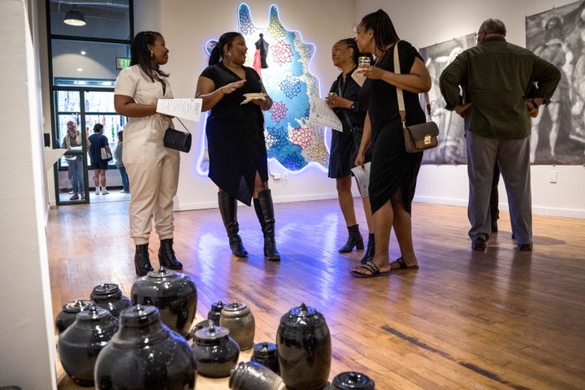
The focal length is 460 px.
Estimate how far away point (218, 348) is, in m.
1.092
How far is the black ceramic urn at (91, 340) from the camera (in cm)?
102.5
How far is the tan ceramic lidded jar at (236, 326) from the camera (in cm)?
129.2
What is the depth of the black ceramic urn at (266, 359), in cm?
115.1
